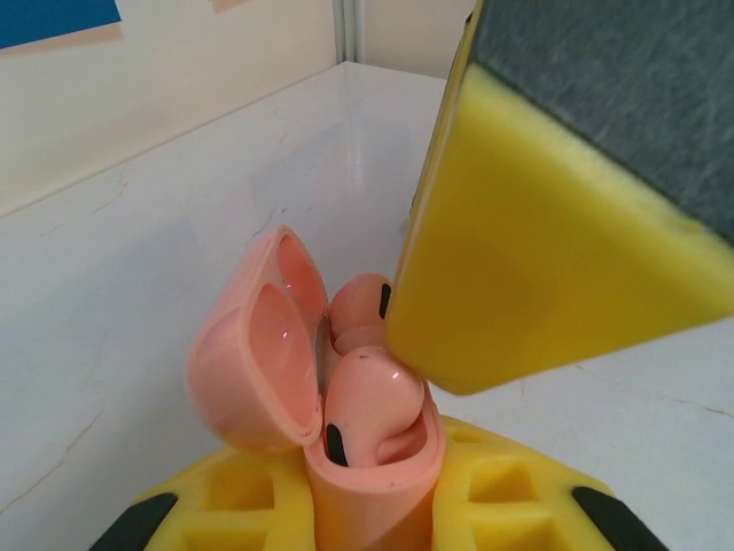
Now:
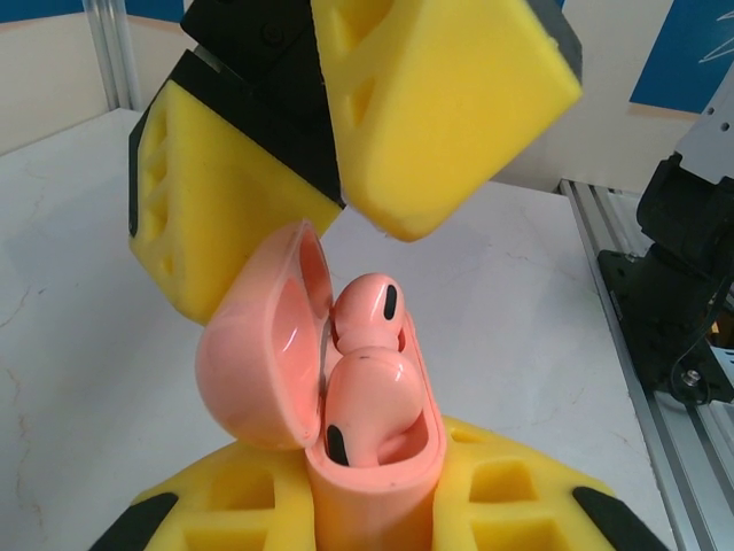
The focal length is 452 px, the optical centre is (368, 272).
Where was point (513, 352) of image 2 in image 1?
out of view
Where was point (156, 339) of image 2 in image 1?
[373, 260]
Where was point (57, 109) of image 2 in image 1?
[298, 61]
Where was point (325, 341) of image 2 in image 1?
moved
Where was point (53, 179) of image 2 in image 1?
[293, 119]
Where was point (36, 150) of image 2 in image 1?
[280, 96]
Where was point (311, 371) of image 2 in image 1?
moved
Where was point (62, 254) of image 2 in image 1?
[299, 181]
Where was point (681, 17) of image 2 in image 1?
out of view
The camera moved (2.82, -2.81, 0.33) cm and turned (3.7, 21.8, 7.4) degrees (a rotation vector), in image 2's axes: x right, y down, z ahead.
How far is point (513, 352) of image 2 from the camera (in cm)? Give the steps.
Same point in image 1: out of view, so can't triangulate
Depth ≈ 37.3 cm
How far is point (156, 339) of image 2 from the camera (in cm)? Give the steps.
Same point in image 1: (373, 260)
Lens distortion: small
With the camera's turn undone = (373, 260) rotated by (-3.7, -21.8, -7.4) degrees = (194, 301)
Disparity in x = 194 − 156 = 38 px
Pixels from centre = 194 − 368 = -174 px
Depth = (focal length × move right − pixels from centre × move ahead) ÷ disparity = (452 × 2.82 − (-174) × 0.33) ÷ 38 = (1274.64 − (-57.42)) ÷ 38 = 1332.06 ÷ 38 = 35.1 cm
